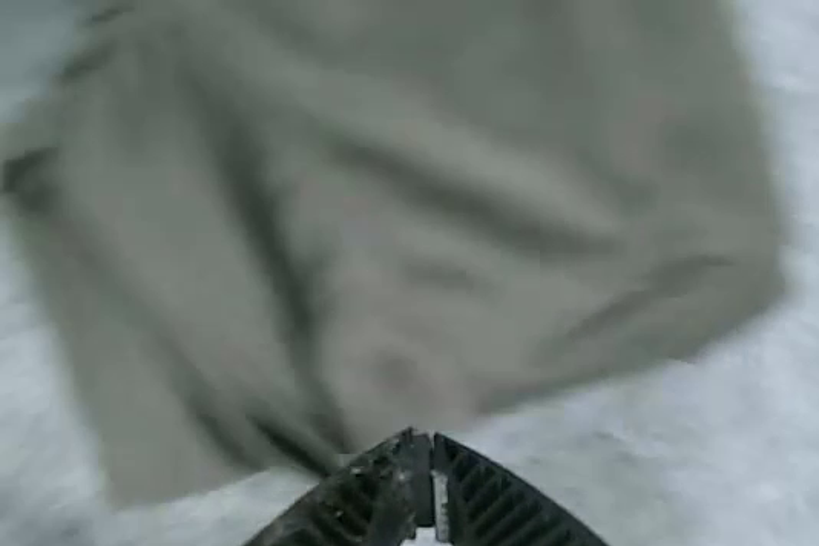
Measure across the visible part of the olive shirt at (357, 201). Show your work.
Real span: about 21.2 cm
Edge pixels: (31, 271), (759, 116)
Span in the image = sqrt((759 - 31)^2 + (271 - 116)^2) = 744 px
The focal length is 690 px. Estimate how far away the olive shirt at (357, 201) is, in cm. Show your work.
Distance = focal length * real span / span in the image = 690 * 21.2 / 744 = 19.7 cm
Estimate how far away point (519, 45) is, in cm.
19.3
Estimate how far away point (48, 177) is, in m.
0.173
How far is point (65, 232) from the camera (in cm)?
17.7
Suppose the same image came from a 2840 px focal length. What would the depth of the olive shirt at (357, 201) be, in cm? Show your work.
Distance = focal length * real span / span in the image = 2840 * 21.2 / 744 = 80.9 cm
